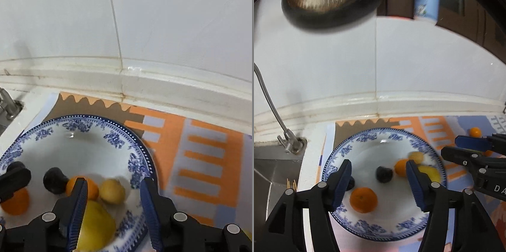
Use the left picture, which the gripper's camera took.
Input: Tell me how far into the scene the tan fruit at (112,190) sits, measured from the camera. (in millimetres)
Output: 169 millimetres
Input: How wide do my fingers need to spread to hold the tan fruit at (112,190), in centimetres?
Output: 2.6 centimetres
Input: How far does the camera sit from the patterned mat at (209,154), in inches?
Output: 7.9 inches
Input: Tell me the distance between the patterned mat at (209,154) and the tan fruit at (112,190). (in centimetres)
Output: 12.4 centimetres
